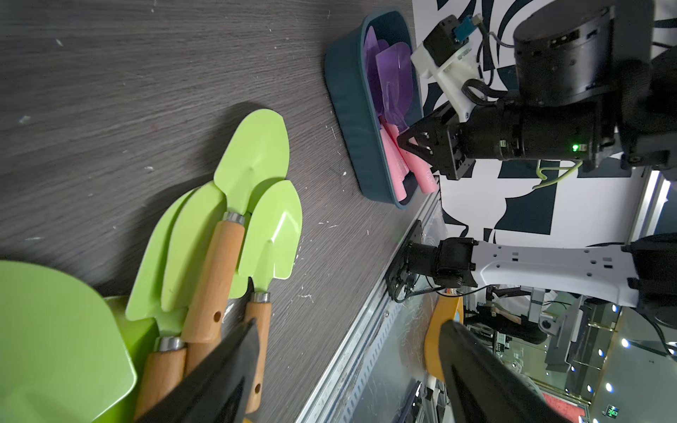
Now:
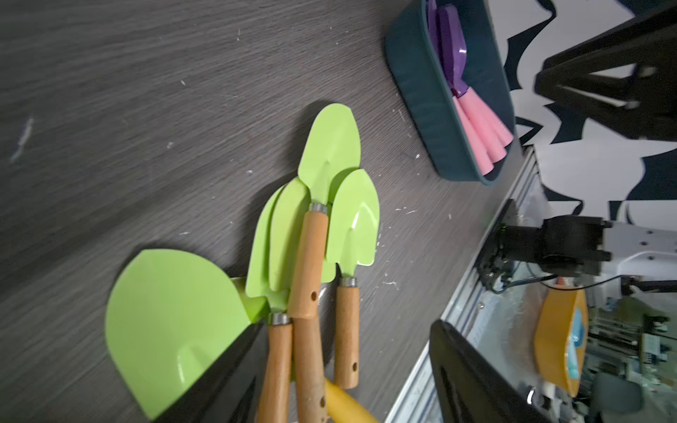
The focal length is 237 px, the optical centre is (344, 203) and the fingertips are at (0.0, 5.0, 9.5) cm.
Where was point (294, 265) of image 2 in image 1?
[197, 280]
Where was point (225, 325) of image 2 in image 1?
[89, 357]
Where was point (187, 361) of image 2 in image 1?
[19, 410]
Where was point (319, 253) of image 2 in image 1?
[229, 267]
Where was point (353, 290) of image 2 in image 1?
[265, 306]
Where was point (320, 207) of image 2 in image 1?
[236, 216]
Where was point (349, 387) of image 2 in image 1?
[250, 411]
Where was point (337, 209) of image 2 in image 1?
[256, 219]
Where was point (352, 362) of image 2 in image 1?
[255, 384]
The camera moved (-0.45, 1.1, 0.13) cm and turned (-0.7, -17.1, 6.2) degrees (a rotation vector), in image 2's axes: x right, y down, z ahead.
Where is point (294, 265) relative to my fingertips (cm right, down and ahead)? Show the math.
Match in image 1: (197, 280)
Lens distortion: small
Without the rotation = (197, 280) rotated by (0.7, 17.1, -6.2) degrees = (290, 278)
Disparity in y = 278 - 265 = 13 px
Pixels from centre = 278 - 203 = 75 px
Depth = (focal length * move down - pixels from centre * move ahead) / disparity = (237 * 1.1 - 75 * 0.13) / 13 = (260.7 - 9.75) / 13 = 250.95 / 13 = 19.3 cm
Right of the camera ~ -4.0 cm
Down from the camera ~ 4.7 cm
Offset = (right, down, depth) - fingertips = (-4.0, 4.7, 19.3) - (0.0, 5.0, 9.5) = (-4.0, -0.3, 9.8) cm
Between the fingers? no
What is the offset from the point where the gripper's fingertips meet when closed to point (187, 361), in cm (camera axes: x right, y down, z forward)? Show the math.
Match in image 1: (19, 410)
Lens distortion: small, but non-square pixels can throw off triangulation
Estimated depth ~ 14.8 cm
Right of the camera ~ -9.8 cm
Down from the camera ~ 9.3 cm
Offset = (right, down, depth) - fingertips = (-9.8, 9.3, 14.8) - (0.0, 5.0, 9.5) = (-9.8, 4.3, 5.3) cm
Between the fingers? no
